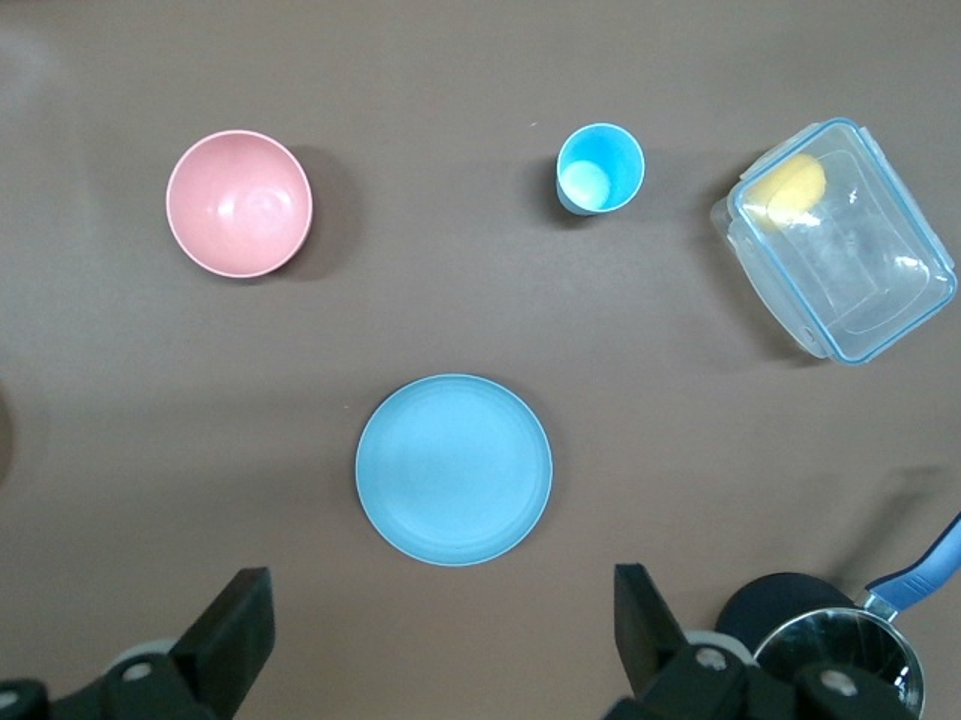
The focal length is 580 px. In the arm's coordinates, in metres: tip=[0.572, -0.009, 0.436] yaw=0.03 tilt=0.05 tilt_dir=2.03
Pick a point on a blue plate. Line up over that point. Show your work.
Blue plate: pixel (452, 470)
Spot straight below the gripper: (478, 388)
Error right in the image ≈ -0.028 m
Error up in the image ≈ -0.085 m
Image right, in the arm's axes = (cos(yaw), sin(yaw)) = (cos(0.03), sin(0.03)) = (1.000, 0.030)
Image up, in the arm's axes = (-sin(yaw), cos(yaw)) = (-0.030, 1.000)
Move = error right × image right + error up × image up = -0.028 × (1.000, 0.030) + (-0.085) × (-0.030, 1.000) = (-0.025, -0.086) m
New position = tip + move = (0.572, -0.009) + (-0.025, -0.086) = (0.547, -0.095) m
Length of the move = √((-0.025)² + (-0.086)²) = 0.090 m
Lined up already (within 0.02 m)? 0.090 ≥ 0.02, so no
